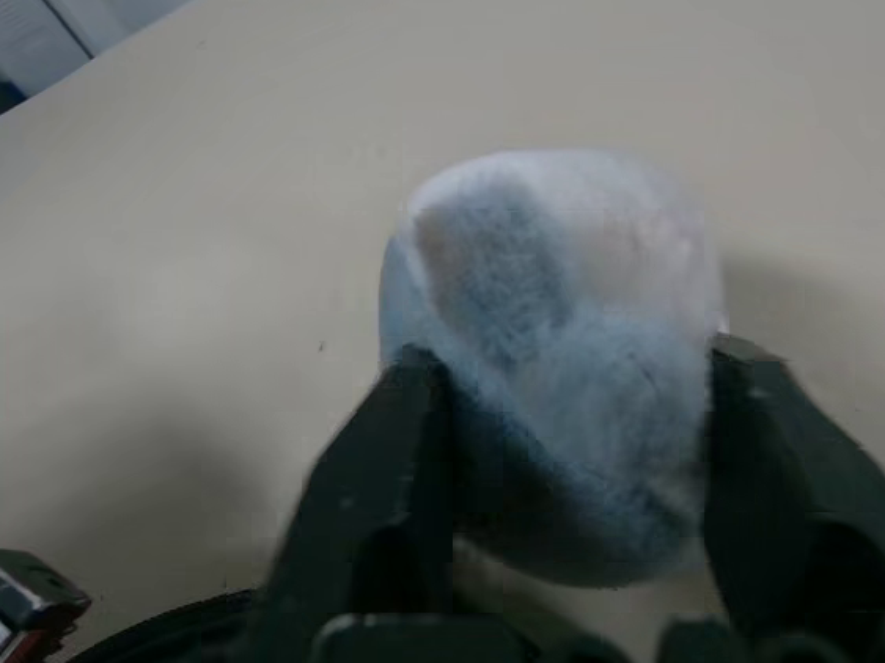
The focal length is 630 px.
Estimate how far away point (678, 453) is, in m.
0.072
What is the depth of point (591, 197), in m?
0.079
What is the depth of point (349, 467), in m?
0.065
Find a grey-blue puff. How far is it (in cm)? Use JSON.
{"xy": [550, 335], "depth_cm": 7.2}
